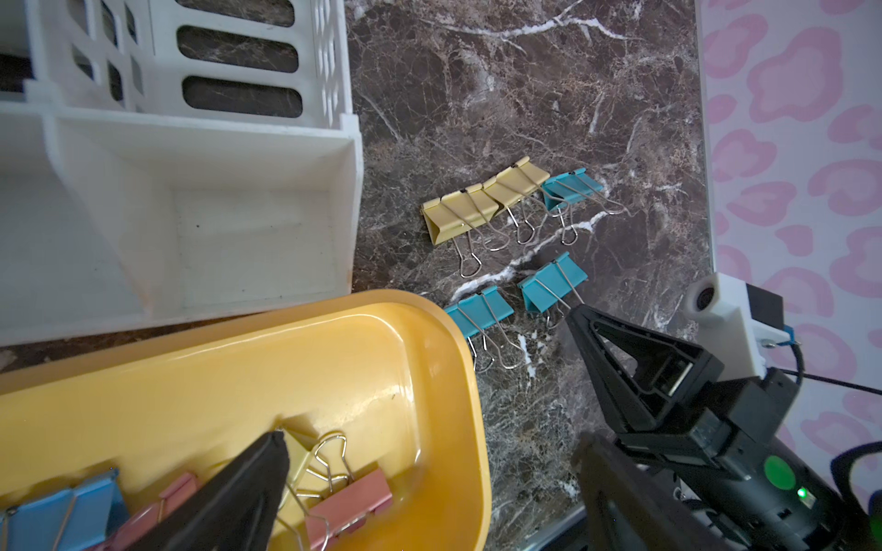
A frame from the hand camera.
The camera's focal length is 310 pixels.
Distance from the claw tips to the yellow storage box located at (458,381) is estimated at 75 millimeters.
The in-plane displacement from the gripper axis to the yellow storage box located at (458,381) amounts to 15 millimeters to the right and 36 millimeters down.
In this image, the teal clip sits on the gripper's right.
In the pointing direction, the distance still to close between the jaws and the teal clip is 164 millimeters.
